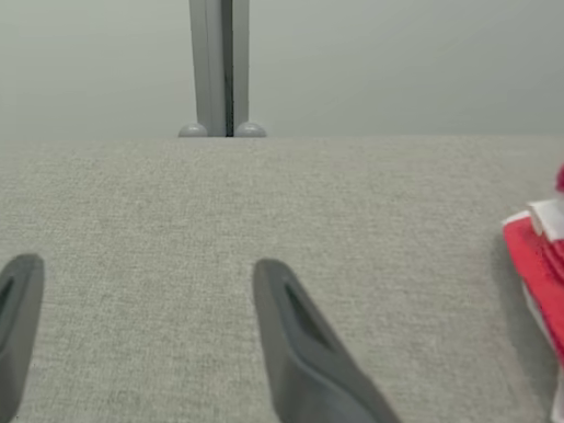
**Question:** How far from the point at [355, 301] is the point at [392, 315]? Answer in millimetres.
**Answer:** 15mm

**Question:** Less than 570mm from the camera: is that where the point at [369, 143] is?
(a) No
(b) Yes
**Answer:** (b) Yes

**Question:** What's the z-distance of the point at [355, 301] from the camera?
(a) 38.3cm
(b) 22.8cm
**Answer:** (b) 22.8cm

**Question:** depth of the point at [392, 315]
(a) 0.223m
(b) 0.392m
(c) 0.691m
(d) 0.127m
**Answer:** (a) 0.223m

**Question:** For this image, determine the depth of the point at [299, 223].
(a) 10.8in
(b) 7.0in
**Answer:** (a) 10.8in

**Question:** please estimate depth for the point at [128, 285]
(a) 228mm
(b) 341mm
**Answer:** (a) 228mm

